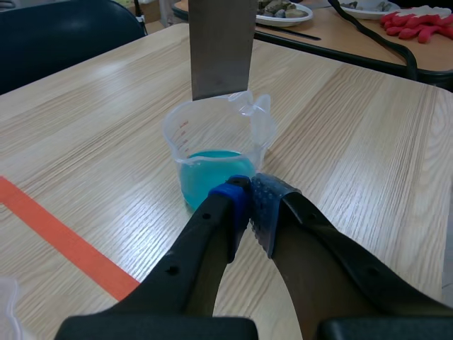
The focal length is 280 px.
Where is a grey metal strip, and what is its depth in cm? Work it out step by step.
Position in the image: (220, 42)
Endpoints: (190, 50), (251, 50)
Apparent size = 251 - 190 = 61 px
Actual size: about 4.2 cm
Depth = focal length * actual size / apparent size = 280 * 4.2 / 61 = 19.3 cm
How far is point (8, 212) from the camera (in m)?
0.271
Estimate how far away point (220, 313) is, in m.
0.211
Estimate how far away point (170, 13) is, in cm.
77.7
